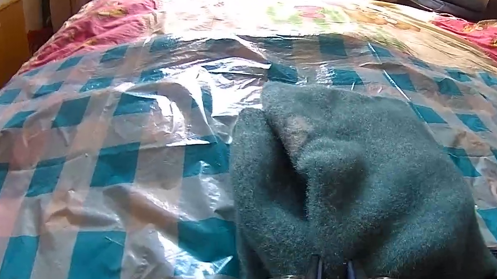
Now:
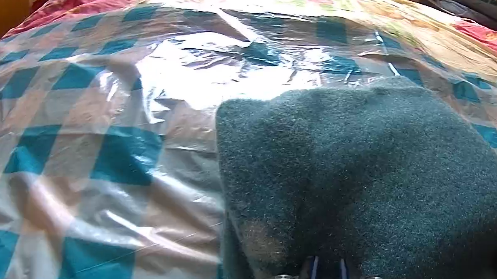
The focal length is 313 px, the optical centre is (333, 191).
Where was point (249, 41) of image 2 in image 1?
[269, 63]
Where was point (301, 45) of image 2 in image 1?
[310, 62]
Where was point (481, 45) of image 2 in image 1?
[459, 39]
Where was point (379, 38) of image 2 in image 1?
[372, 49]
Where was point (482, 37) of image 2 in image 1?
[460, 30]
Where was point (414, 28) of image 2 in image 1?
[398, 31]
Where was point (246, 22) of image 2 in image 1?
[261, 45]
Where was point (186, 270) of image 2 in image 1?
hidden
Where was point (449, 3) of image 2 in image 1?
out of view
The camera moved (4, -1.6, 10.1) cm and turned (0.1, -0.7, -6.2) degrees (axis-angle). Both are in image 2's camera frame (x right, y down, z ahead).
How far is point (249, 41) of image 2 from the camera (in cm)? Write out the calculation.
In image 1: (269, 63)
Lens distortion: too large to triangulate
Depth by eye ≈ 39.1 cm
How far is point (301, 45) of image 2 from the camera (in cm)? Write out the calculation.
In image 1: (310, 62)
Lens distortion: too large to triangulate
Depth by eye ≈ 43.6 cm
